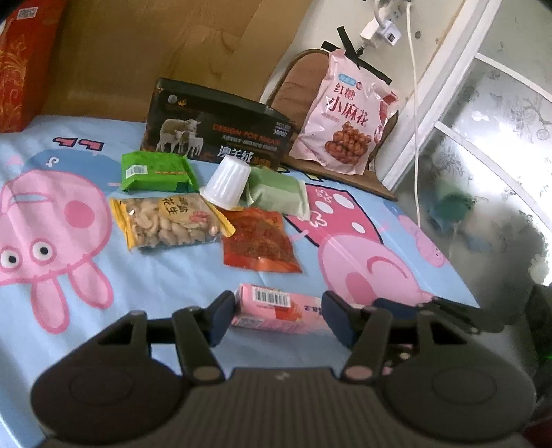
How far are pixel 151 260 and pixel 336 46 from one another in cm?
52.9

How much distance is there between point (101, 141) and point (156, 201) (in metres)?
0.172

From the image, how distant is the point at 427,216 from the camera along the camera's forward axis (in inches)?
25.18

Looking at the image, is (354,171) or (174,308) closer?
(174,308)

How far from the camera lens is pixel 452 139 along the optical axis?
1.808 ft

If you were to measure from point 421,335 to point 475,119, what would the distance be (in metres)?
0.714

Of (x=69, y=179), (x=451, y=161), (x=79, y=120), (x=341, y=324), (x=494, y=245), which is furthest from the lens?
(x=451, y=161)

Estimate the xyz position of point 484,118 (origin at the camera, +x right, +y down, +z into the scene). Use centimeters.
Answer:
(53.2, -31.3, 46.4)

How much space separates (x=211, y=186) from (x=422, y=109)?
66.0cm

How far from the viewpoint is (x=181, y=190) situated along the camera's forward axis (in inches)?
9.35

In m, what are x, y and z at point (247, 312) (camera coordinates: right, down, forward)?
(-0.021, 0.045, 0.150)

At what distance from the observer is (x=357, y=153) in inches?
19.81

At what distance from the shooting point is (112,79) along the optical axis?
29.4 centimetres

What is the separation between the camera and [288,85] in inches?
17.39

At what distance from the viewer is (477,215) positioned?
0.517 meters

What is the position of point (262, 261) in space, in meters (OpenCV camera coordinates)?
(-0.016, 0.020, 0.209)

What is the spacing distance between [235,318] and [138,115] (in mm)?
390

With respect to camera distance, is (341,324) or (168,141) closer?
(341,324)

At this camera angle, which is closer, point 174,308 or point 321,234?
point 174,308

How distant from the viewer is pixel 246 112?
29.8cm

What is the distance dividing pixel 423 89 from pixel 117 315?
800mm

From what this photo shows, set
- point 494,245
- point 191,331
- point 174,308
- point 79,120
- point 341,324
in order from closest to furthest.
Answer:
point 191,331 < point 341,324 < point 174,308 < point 79,120 < point 494,245

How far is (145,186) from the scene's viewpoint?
21.4cm
